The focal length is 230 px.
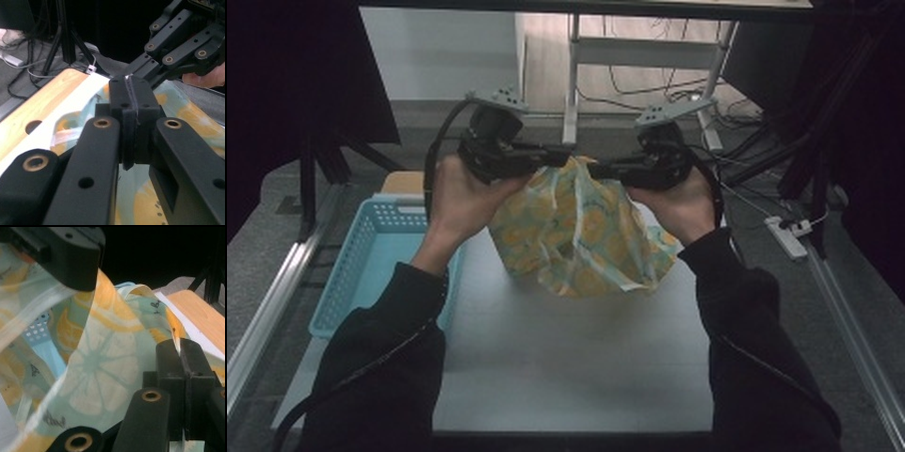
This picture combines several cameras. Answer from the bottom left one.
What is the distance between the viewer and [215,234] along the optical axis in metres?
1.293

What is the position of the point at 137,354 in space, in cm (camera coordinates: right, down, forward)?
(1.3, 0.8, 11.8)

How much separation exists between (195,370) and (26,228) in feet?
0.283

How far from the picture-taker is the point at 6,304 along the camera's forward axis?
5.37 inches

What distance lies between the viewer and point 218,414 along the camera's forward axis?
0.060 metres

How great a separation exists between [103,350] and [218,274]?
61.61 inches

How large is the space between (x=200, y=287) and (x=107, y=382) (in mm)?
1766

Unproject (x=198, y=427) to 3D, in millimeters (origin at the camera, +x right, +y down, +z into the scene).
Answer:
(29, 30, 74)

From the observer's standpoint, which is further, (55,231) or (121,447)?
(55,231)

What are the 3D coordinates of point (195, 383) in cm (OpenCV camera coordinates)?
(2.8, 1.5, 7.4)

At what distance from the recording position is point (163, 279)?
1409 mm

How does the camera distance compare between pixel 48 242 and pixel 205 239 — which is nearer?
pixel 48 242

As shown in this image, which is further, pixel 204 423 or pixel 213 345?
pixel 213 345

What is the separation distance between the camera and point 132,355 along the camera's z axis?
0.117 metres

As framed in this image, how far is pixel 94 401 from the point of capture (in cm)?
11.1

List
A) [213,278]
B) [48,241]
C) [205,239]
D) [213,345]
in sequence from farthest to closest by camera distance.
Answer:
[213,278] > [205,239] > [213,345] > [48,241]

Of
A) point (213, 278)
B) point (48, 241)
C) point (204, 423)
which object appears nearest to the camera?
point (204, 423)

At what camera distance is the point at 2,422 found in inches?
17.86

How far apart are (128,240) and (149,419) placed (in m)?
1.224

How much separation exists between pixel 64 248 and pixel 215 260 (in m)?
1.520

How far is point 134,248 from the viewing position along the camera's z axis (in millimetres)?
1210

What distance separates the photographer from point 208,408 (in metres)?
0.068

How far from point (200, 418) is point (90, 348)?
61 millimetres
